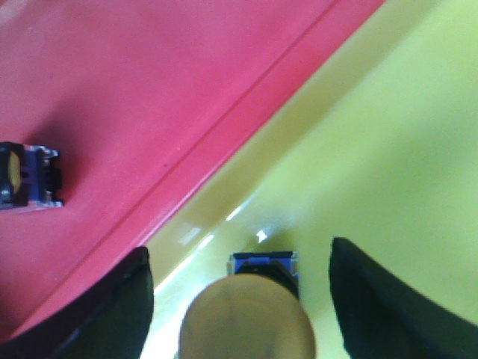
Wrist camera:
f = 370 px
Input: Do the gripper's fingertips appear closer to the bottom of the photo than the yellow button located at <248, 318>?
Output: No.
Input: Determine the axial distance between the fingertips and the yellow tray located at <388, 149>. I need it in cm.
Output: About 6.4 cm.
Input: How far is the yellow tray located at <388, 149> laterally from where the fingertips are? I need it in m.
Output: About 0.066 m right.
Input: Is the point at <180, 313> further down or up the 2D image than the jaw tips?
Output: The point at <180, 313> is further down in the 2D image.
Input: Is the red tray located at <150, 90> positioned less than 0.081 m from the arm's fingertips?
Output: no
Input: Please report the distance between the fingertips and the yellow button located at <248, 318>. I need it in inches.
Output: I estimate 0.8 in.
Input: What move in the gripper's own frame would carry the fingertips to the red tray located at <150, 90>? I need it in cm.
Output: You'd move 4.8 cm left, 4.3 cm up and 9.5 cm forward.
